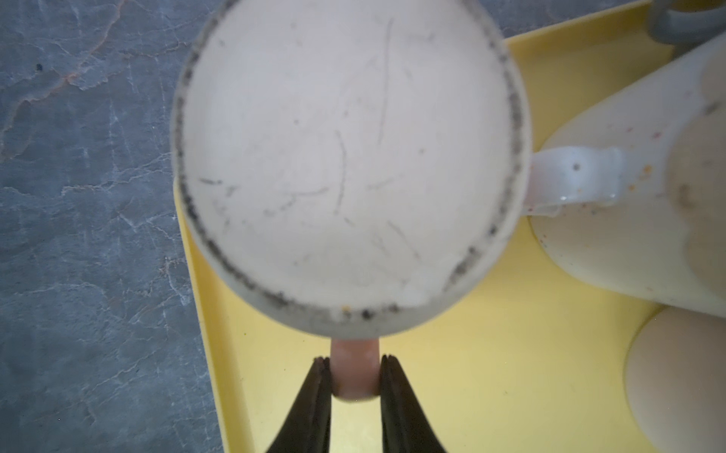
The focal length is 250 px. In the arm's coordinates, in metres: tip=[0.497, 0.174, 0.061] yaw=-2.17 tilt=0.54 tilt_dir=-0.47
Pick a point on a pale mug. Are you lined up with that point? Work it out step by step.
Pale mug: at (629, 196)
Spot straight below the gripper: (351, 369)
Gap right in the image ≈ 0.090 m
Gap up in the image ≈ 0.056 m
Image right, in the arm's axes = (cos(yaw), sin(yaw)) = (cos(-2.17), sin(-2.17)) = (-0.564, -0.826)
Image up, in the arm's axes = (-sin(yaw), cos(yaw)) = (0.826, -0.564)
Move = gap right × image right + gap up × image up = 0.090 × (-0.564, -0.826) + 0.056 × (0.826, -0.564) = (-0.005, -0.106) m
Target = tip + move = (0.497, 0.174) + (-0.005, -0.106) = (0.492, 0.068) m
Length of the move = √((-0.005)² + (-0.106)²) = 0.106 m
Lined up (within 0.02 m)? 0.106 ≥ 0.02, so no
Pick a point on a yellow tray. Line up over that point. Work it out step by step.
Yellow tray: at (490, 373)
Spot straight below the gripper: (351, 369)
Gap right in the image ≈ 0.070 m
Gap up in the image ≈ -0.021 m
Image right, in the arm's axes = (cos(yaw), sin(yaw)) = (cos(-2.17), sin(-2.17)) = (-0.564, -0.826)
Image up, in the arm's axes = (-sin(yaw), cos(yaw)) = (0.826, -0.564)
Move = gap right × image right + gap up × image up = 0.070 × (-0.564, -0.826) + (-0.021) × (0.826, -0.564) = (-0.057, -0.046) m
Target = tip + move = (0.497, 0.174) + (-0.057, -0.046) = (0.440, 0.128) m
Length of the move = √((-0.057)² + (-0.046)²) = 0.073 m
Lined up before moving (within 0.02 m)? 0.073 ≥ 0.02, so no
